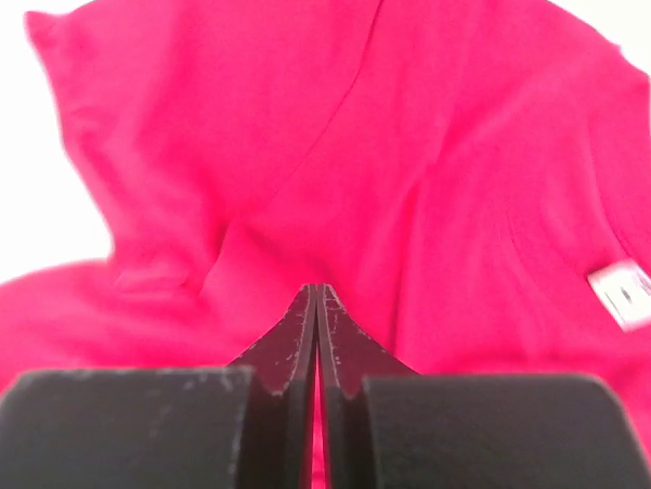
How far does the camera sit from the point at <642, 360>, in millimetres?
Its depth is about 227 mm.
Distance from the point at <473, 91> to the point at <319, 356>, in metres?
I'd say 0.164 m.
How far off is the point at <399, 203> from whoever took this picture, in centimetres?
That's 21.5 cm.
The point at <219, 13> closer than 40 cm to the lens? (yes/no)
Yes
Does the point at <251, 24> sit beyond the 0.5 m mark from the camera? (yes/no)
No
